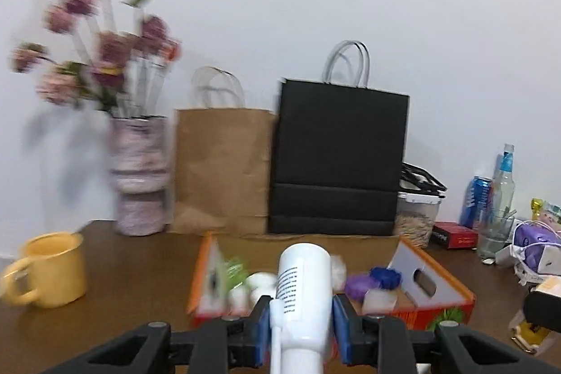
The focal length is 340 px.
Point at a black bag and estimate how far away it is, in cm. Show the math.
Pixel: (339, 139)
Edge pixels: (274, 133), (403, 145)
Size in pixels = √((403 - 274)² + (145 - 133)²) = 130 px
True size ≈ 25.3 cm
Depth = focal length · true size / size in pixels = 340 · 25.3 / 130 = 66.2 cm
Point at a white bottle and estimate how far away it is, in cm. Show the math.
Pixel: (304, 292)
Edge pixels: (282, 319), (330, 319)
Size in pixels = 330 - 282 = 48 px
True size ≈ 2.0 cm
Depth = focal length · true size / size in pixels = 340 · 2.0 / 48 = 14.2 cm
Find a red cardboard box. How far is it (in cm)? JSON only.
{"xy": [449, 234], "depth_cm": 71.3}
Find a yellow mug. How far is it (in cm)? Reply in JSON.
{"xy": [53, 265], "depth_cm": 35.1}
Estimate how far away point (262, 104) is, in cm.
68.3
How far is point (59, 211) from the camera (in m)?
0.70
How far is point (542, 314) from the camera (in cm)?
14.1
